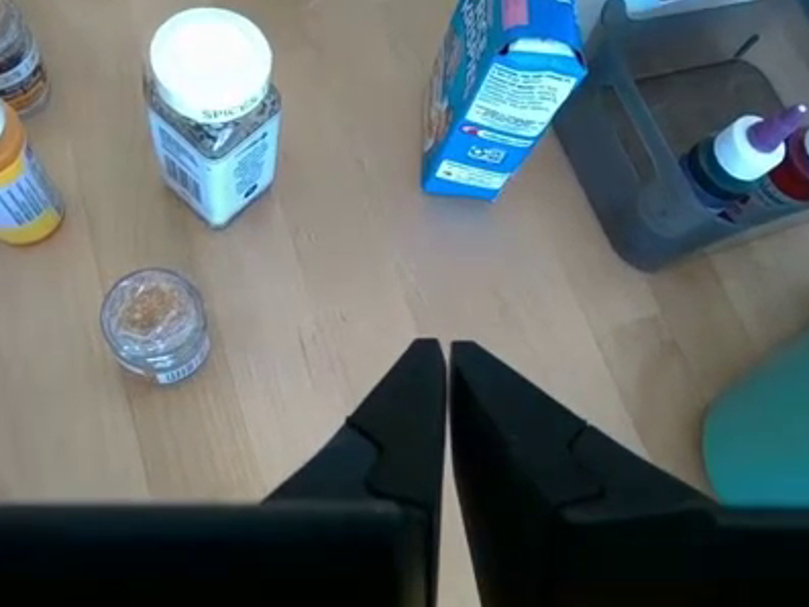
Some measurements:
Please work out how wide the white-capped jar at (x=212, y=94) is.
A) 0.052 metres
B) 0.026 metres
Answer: A) 0.052 metres
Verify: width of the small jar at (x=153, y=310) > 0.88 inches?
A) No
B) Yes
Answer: B) Yes
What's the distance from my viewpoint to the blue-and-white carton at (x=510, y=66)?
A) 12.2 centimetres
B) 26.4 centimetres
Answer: B) 26.4 centimetres
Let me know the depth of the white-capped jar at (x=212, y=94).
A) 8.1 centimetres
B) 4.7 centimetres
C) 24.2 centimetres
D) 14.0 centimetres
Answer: C) 24.2 centimetres
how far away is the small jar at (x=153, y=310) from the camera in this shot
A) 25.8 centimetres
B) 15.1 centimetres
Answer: A) 25.8 centimetres
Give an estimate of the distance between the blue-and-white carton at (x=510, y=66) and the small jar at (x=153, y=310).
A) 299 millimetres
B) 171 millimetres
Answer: B) 171 millimetres
